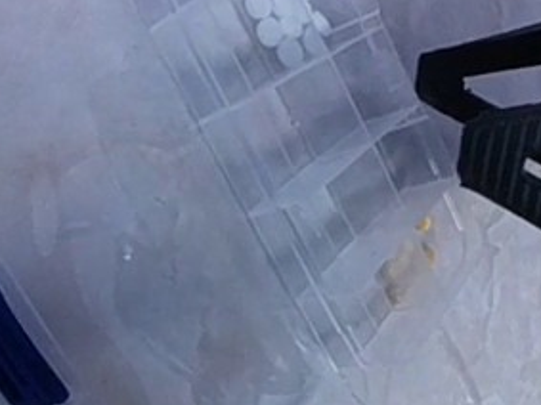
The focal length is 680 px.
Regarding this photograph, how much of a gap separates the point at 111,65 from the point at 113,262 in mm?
44

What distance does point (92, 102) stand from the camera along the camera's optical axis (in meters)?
0.140

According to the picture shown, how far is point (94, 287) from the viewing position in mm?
132

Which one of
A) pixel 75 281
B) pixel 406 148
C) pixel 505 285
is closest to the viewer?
pixel 75 281

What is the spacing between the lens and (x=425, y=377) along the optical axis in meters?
0.197

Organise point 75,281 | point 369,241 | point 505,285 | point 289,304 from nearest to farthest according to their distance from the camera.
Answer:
point 75,281 < point 289,304 < point 369,241 < point 505,285

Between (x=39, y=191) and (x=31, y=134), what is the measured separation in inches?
0.46

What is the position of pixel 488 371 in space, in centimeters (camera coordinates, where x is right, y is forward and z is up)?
(7.6, 22.3, -5.9)

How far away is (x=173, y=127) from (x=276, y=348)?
0.190 ft

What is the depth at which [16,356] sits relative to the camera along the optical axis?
0.104 metres

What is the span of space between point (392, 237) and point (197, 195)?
71mm

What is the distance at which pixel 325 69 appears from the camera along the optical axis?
0.645 ft

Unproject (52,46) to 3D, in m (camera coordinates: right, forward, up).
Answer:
(-0.046, 0.136, 0.033)

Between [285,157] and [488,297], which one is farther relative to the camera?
[488,297]

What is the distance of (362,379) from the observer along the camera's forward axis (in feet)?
0.586

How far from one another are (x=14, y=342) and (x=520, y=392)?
0.197m

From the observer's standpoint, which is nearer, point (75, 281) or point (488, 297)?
point (75, 281)

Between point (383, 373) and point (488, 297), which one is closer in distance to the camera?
point (383, 373)

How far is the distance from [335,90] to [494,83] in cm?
11.0

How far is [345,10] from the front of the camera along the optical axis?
8.28 inches

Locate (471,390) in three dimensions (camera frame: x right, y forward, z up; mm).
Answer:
(67, 213, -63)

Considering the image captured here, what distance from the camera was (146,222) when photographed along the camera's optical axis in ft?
0.471

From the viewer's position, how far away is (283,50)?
18.6 centimetres
